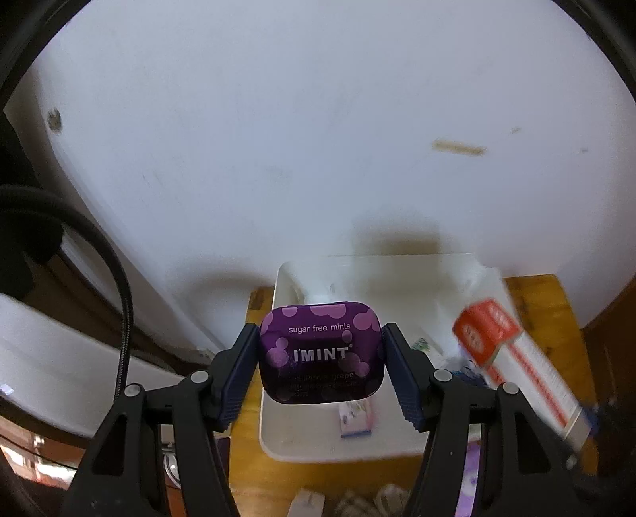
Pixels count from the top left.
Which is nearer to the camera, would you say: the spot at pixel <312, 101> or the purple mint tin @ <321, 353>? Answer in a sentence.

In the comparison between the spot at pixel <312, 101> and the purple mint tin @ <321, 353>, the closer to the camera is the purple mint tin @ <321, 353>.

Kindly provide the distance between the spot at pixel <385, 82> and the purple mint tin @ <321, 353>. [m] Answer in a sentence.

The Euclidean distance from the spot at pixel <385, 82> to the purple mint tin @ <321, 353> measures 0.27 metres.

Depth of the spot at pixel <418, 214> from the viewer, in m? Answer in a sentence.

The spot at pixel <418, 214> has a depth from the camera of 0.34 metres.

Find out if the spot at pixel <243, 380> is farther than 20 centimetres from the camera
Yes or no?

No.

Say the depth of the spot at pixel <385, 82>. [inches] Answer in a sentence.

The spot at pixel <385, 82> appears at a camera distance of 8 inches.

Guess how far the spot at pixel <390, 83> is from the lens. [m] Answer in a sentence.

Along the camera's viewing axis, the spot at pixel <390, 83> is 0.21 metres out.

